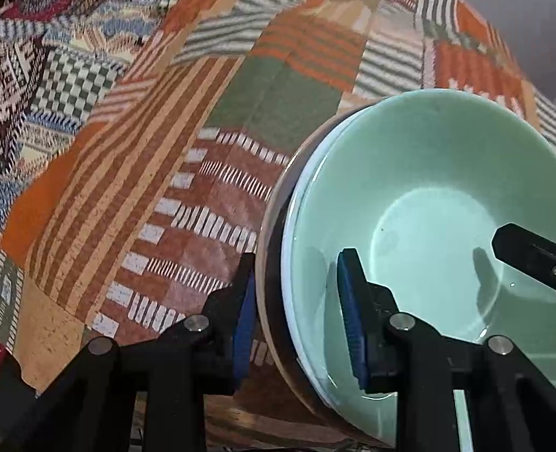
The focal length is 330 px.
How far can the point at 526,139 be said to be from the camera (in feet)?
0.382

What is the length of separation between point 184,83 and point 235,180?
0.465 ft

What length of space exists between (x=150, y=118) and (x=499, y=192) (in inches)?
11.31

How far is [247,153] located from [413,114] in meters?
0.143

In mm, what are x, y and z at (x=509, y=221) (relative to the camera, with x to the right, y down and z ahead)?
(120, 2, 141)

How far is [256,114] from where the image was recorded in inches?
10.12

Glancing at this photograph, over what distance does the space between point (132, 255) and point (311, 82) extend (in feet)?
0.727

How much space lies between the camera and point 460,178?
5.66 inches

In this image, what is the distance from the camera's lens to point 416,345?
6.9 centimetres

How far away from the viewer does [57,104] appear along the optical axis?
0.375m

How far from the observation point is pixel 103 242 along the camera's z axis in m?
0.217

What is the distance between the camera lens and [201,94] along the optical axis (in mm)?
284

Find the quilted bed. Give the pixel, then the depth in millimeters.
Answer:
(194, 129), 263 millimeters

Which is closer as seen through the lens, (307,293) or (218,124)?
(307,293)

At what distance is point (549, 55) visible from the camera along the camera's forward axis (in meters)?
1.329

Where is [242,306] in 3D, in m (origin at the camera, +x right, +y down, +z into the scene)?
(-0.010, 0.023, 0.093)

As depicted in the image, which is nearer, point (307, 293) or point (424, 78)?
point (307, 293)

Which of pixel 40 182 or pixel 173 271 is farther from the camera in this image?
pixel 40 182
